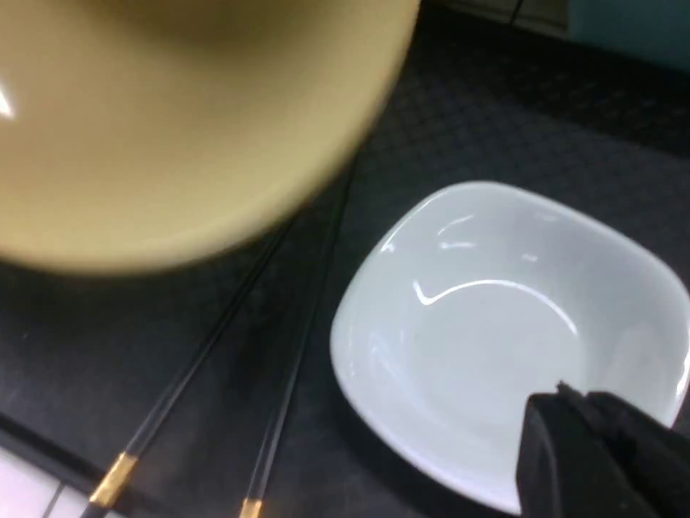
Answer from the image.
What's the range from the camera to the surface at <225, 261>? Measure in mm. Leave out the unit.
326

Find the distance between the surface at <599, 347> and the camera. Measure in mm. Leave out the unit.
280

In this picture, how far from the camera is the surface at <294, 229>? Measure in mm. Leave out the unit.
332

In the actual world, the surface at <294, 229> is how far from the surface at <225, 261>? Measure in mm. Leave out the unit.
38

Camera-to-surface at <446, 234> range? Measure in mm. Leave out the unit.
297

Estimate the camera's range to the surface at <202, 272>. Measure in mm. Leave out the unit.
323

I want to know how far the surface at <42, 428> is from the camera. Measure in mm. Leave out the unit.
290

